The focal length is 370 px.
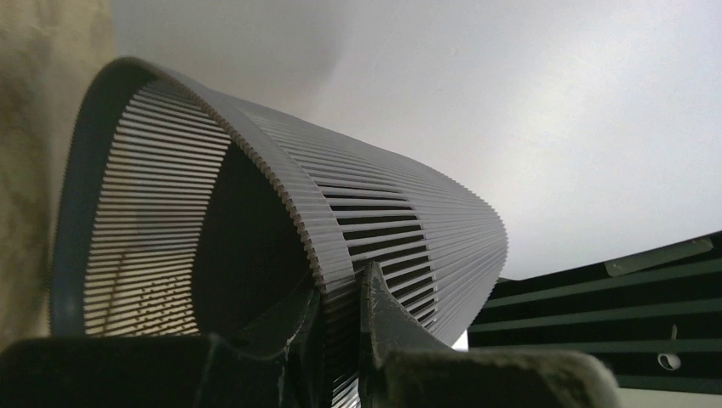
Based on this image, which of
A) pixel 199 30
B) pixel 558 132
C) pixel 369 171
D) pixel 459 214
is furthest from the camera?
pixel 558 132

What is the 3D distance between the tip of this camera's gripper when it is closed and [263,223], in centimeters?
10.9

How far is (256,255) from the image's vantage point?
236 mm

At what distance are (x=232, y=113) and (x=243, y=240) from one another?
130mm

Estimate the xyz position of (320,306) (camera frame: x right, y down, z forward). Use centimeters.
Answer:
(-1.2, 2.7, 10.0)

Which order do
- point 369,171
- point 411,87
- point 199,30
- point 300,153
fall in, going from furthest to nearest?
point 411,87 → point 199,30 → point 369,171 → point 300,153

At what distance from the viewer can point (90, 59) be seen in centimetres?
23.4

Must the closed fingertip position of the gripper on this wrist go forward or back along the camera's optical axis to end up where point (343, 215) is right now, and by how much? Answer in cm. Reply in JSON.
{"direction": "back", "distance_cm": 2.7}

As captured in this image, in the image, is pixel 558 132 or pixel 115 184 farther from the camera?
pixel 558 132

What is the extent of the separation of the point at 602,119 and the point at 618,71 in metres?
0.09

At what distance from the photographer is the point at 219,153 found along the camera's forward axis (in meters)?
0.24

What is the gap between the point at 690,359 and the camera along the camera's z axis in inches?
38.19

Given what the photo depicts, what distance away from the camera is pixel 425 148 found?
0.55 metres

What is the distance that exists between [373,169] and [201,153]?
0.431 ft

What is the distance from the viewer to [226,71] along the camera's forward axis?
0.39m

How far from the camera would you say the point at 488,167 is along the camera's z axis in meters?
0.60

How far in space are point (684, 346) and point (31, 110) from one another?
4.387 feet

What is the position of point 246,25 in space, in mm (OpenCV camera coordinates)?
(-112, -170, 340)

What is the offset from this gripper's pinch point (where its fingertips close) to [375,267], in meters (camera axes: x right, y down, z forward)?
(0.011, -0.004, -0.026)

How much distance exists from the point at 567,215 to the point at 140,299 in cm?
78.3

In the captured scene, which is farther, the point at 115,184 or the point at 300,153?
the point at 115,184

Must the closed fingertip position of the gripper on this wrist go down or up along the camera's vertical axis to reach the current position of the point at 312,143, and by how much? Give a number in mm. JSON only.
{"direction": "up", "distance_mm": 49}

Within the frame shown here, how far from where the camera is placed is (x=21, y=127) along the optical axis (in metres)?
0.17

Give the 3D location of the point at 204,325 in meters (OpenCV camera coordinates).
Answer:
(-0.103, 0.075, 0.232)

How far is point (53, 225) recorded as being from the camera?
0.703 ft

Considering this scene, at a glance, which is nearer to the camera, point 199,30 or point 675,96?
point 199,30

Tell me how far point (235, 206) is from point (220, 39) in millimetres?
206
